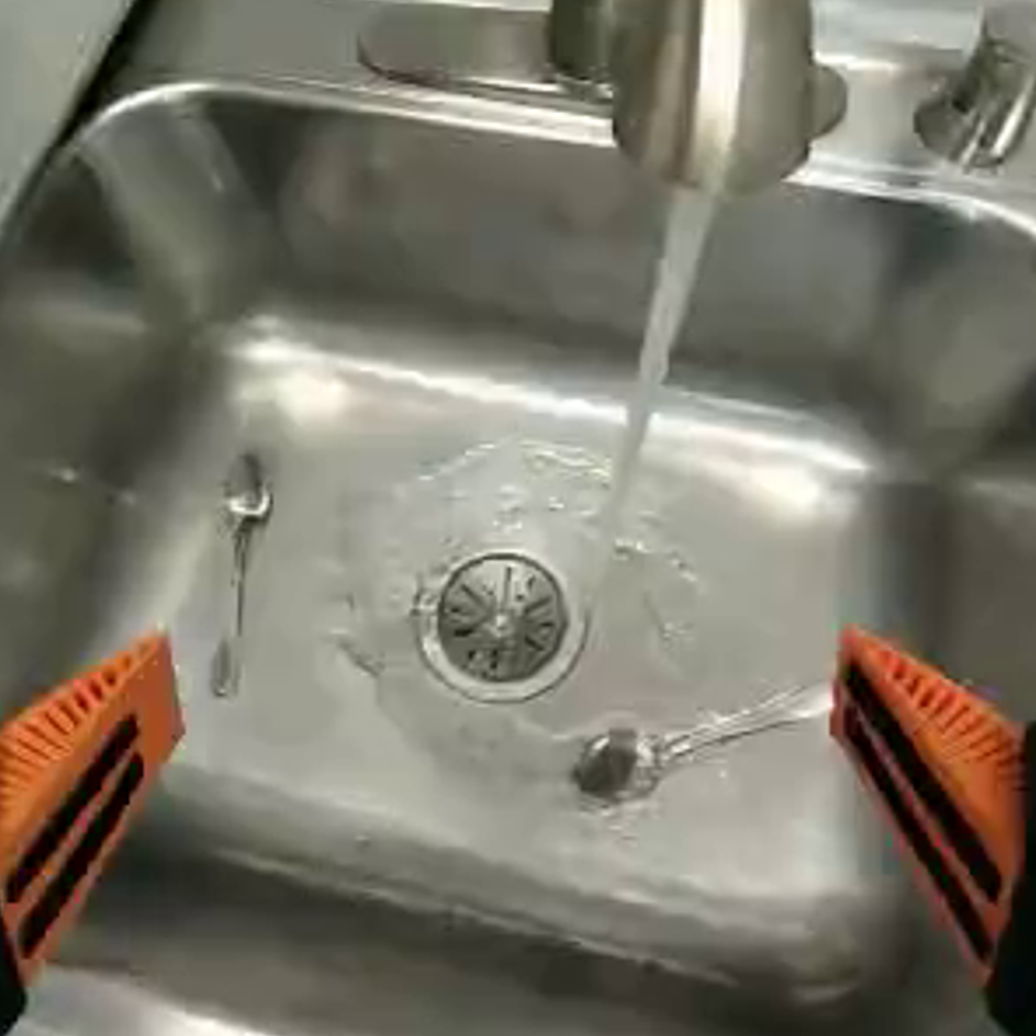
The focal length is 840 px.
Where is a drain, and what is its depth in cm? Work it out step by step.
Location: (502, 638)
Endpoints: (430, 663), (565, 595)
Span in pixels = √((565 − 430)² + (663 − 595)²) = 151 px
Actual span ≈ 9.9 cm
Distance from the camera = focal length × actual span ÷ span in pixels = 840 × 9.9 ÷ 151 = 55.1 cm
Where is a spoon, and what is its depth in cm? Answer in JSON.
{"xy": [243, 488], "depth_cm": 57.3}
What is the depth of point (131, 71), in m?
0.454
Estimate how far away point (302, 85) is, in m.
0.449
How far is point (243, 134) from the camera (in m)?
0.472
